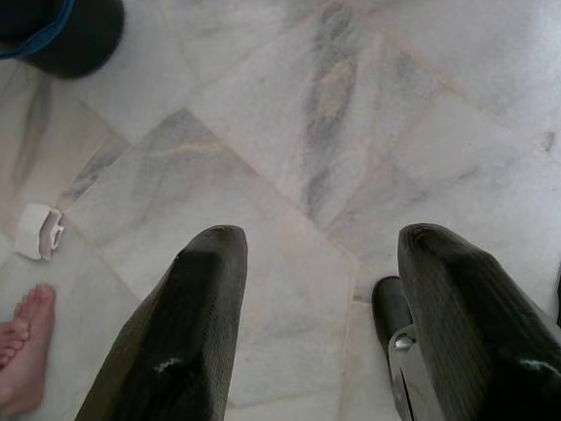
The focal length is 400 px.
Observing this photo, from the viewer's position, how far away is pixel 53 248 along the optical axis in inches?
32.44

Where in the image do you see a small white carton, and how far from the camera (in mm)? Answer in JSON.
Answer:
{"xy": [40, 231], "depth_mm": 813}

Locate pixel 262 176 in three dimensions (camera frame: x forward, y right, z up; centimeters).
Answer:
(70.9, -3.2, 5.9)

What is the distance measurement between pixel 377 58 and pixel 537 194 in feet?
1.118

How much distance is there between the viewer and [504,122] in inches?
24.43

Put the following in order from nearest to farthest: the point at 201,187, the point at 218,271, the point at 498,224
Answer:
the point at 218,271 → the point at 498,224 → the point at 201,187

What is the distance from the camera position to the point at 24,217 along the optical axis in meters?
0.838

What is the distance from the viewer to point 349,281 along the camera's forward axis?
653 millimetres

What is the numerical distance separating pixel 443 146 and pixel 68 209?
73.4 cm

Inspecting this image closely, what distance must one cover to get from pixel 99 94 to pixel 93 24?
0.439 feet

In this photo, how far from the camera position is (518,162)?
609mm

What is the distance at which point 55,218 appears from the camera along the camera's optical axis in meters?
0.824

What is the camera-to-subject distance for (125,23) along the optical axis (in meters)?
0.854

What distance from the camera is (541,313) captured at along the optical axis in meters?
0.061

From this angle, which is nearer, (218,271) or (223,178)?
(218,271)

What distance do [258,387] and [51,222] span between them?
1.743 feet

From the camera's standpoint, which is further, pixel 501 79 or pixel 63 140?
pixel 63 140

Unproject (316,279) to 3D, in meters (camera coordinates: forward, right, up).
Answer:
(0.667, 0.060, -0.116)
